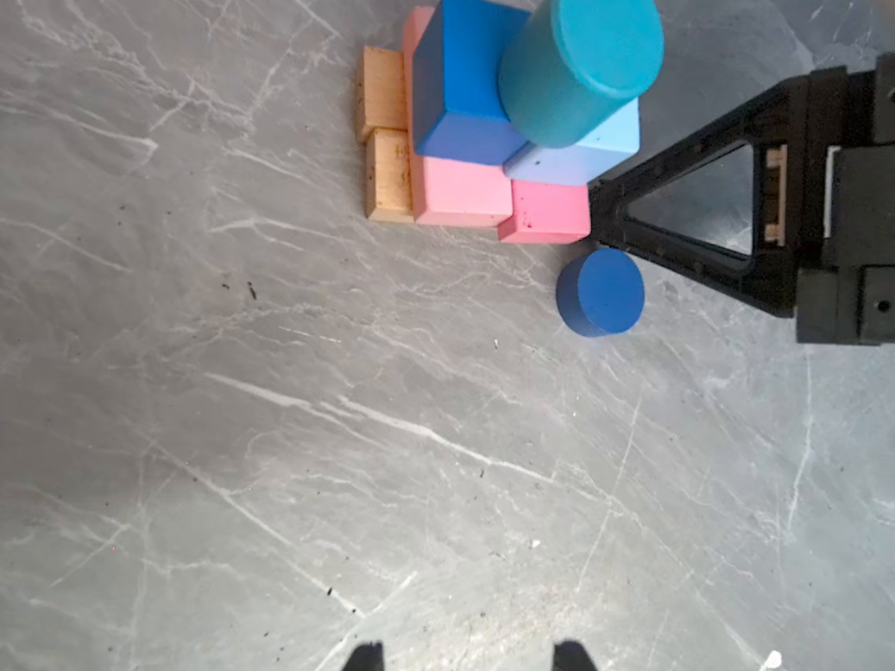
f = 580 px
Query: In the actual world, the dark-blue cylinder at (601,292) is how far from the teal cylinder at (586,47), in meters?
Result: 0.100
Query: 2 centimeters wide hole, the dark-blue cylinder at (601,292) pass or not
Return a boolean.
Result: false
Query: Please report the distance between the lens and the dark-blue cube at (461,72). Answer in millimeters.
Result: 149
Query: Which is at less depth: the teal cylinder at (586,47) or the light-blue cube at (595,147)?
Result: teal cylinder
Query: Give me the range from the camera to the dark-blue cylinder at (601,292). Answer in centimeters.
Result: 21.6
